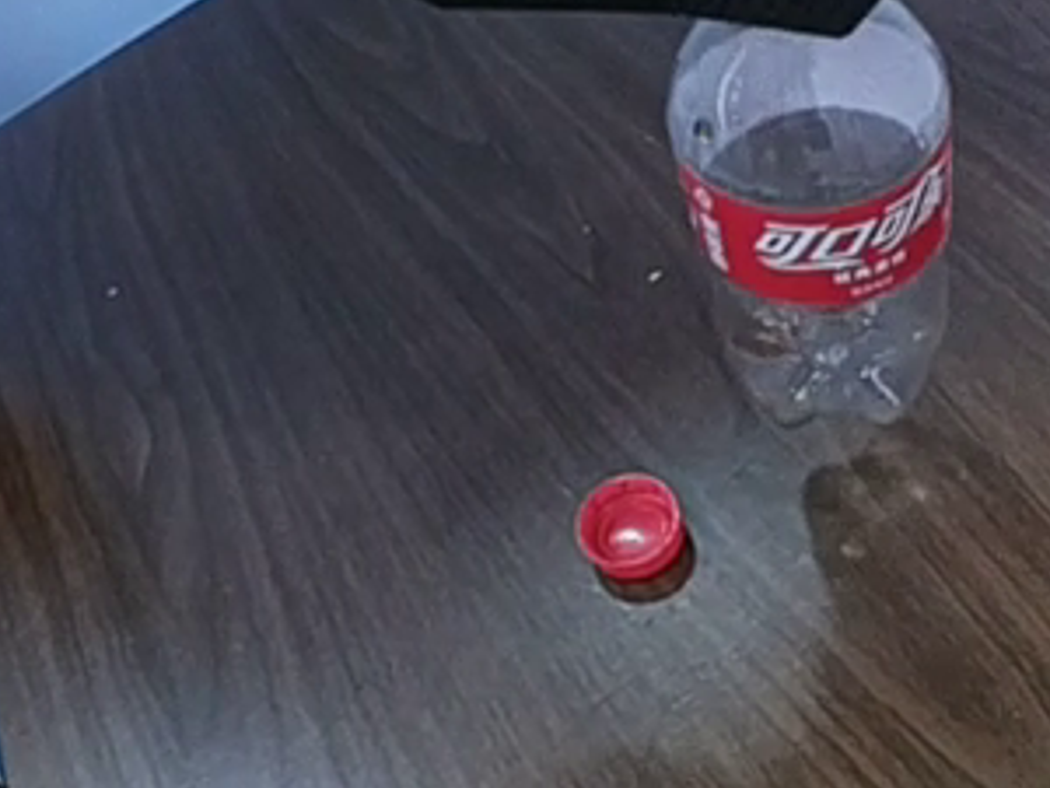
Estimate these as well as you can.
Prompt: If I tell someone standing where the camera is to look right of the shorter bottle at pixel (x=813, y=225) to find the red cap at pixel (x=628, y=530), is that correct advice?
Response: no

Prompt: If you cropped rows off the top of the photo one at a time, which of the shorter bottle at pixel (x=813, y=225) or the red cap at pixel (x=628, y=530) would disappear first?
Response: the shorter bottle

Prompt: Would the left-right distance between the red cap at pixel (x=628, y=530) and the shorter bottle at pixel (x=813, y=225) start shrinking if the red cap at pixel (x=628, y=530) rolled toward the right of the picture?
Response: yes

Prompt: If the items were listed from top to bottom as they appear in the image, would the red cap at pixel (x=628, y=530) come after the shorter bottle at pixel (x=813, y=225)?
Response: yes

